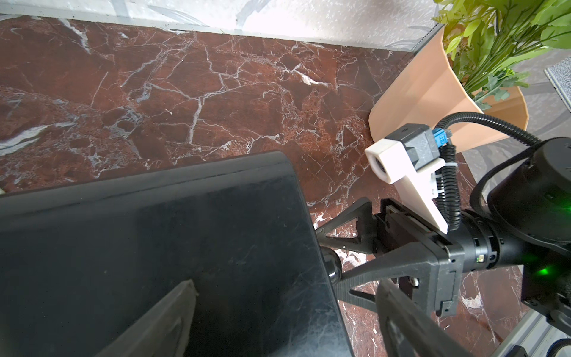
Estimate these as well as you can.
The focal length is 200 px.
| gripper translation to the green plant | right 294 millimeters; up 131 millimeters; forward 268 millimeters |
